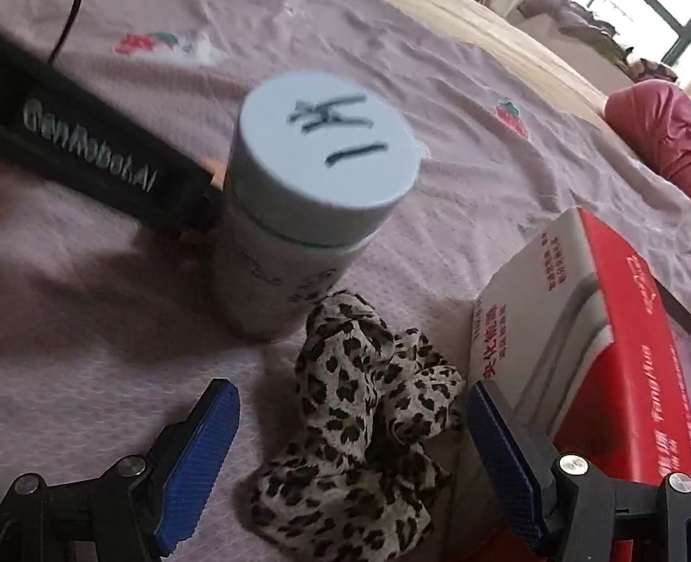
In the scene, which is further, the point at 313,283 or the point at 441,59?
the point at 441,59

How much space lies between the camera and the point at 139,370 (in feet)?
0.42

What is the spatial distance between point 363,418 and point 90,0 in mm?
445

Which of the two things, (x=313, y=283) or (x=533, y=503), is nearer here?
(x=533, y=503)

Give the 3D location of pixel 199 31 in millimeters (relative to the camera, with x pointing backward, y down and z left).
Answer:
(-289, -225, 133)

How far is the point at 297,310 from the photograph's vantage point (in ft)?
0.43

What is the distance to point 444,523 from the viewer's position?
13.2 centimetres

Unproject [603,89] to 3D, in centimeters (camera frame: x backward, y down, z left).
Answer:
(-221.4, -141.9, -189.5)

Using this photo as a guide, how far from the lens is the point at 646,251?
406 mm

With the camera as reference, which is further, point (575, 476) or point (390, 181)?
point (390, 181)

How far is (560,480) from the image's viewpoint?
6.8 cm

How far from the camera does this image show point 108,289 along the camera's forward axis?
0.14 meters

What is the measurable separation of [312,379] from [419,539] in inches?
2.69

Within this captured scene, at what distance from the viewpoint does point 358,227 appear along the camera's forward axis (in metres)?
0.09

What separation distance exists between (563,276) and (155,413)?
163 millimetres

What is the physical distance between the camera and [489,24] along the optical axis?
1.04 metres

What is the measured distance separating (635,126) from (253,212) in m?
1.18

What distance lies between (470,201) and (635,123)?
96.8 cm

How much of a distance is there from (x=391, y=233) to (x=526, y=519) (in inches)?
7.12

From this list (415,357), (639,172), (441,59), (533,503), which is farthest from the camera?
(639,172)

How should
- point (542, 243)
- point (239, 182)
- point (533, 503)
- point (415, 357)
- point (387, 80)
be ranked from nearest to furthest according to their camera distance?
point (533, 503) → point (239, 182) → point (415, 357) → point (542, 243) → point (387, 80)

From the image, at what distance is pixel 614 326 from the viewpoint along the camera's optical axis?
0.11m

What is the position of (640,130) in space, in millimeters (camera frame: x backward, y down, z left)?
(-811, -417, -811)
